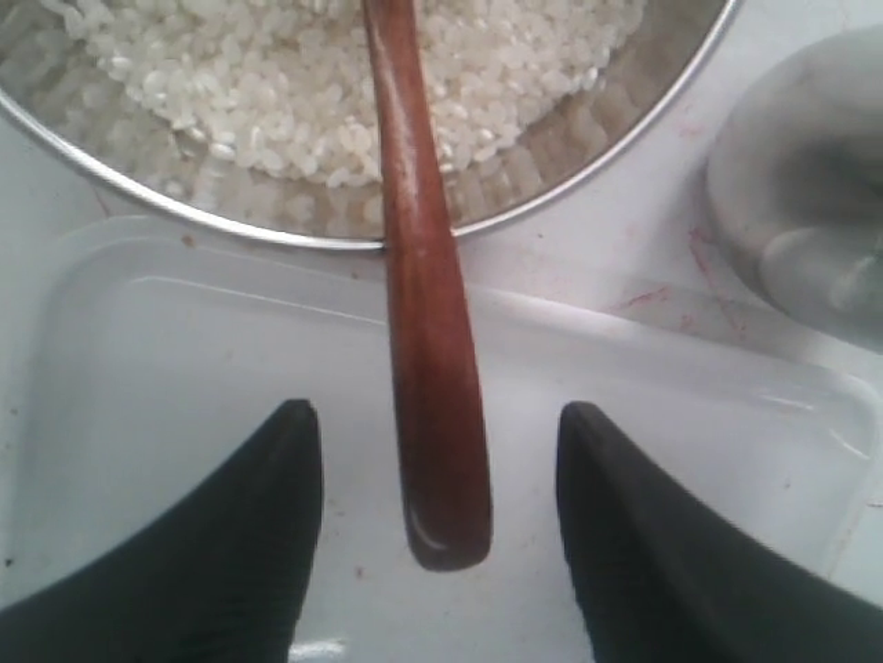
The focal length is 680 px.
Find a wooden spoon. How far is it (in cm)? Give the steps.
Position in the image: (443, 449)
Opposite edges: (388, 287), (461, 280)
Apparent size = sqrt((461 - 388)^2 + (287 - 280)^2) = 73 px
Physical size: about 1.2 cm
Distance = focal length * physical size / apparent size = 680 * 1.2 / 73 = 11.2 cm
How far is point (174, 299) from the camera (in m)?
0.176
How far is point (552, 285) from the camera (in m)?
0.196
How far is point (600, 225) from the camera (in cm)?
19.4
